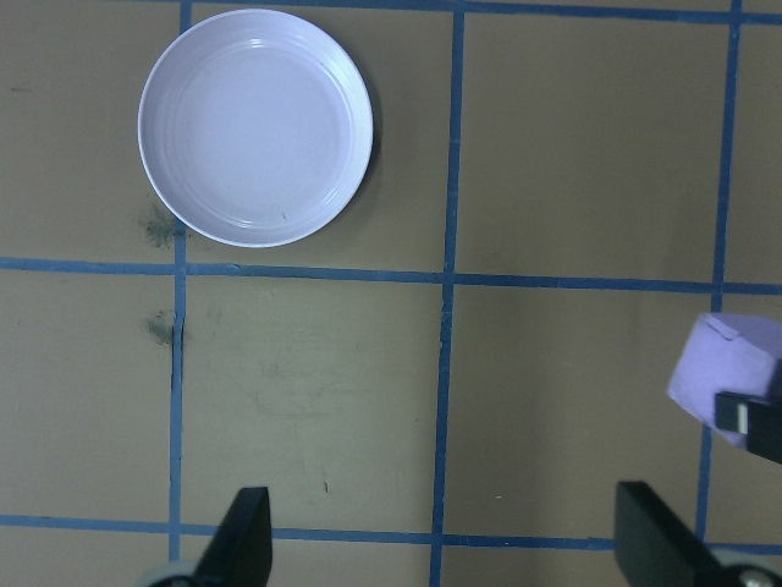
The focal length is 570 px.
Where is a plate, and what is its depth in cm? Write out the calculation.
Position in the image: (257, 110)
Opposite edges: (138, 127), (372, 127)
Size in pixels = 372 - 138 = 234 px
Real size ≈ 19.7 cm
Distance = focal length × real size / size in pixels = 570 × 19.7 / 234 = 48.0 cm
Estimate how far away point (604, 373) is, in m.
0.504
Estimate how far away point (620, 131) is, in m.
0.495
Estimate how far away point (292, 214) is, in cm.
49.6
